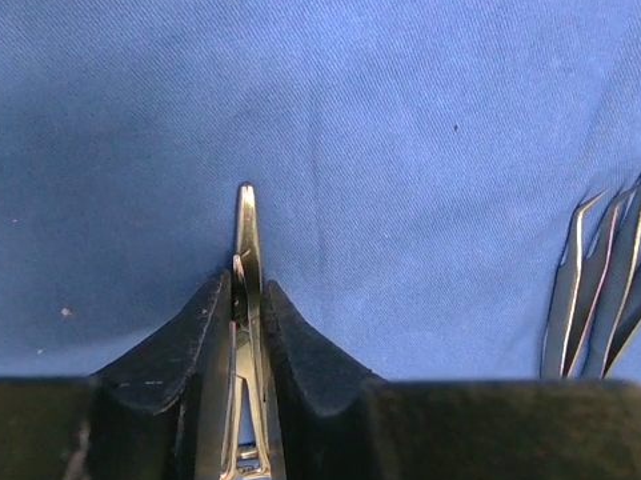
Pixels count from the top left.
- Must the end effector translate rightward to align with the tweezers near (604,295)? Return a boolean.
- True
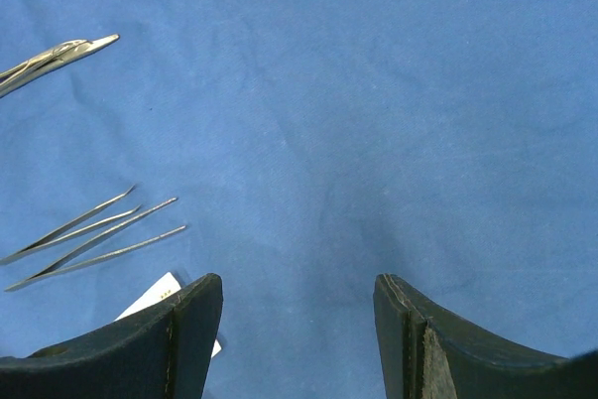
- Must the end effector translate rightward to align with the thin metal instrument near (73,50)? Return a boolean.
- False
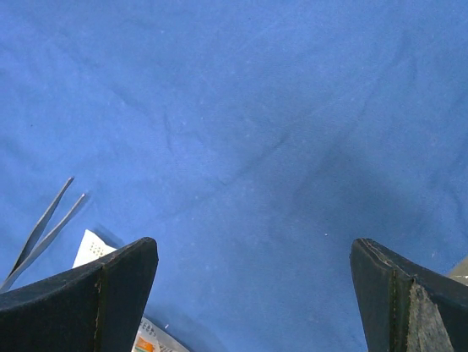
- Must the end effector translate rightward to align with the tweezers? Return a boolean.
- False
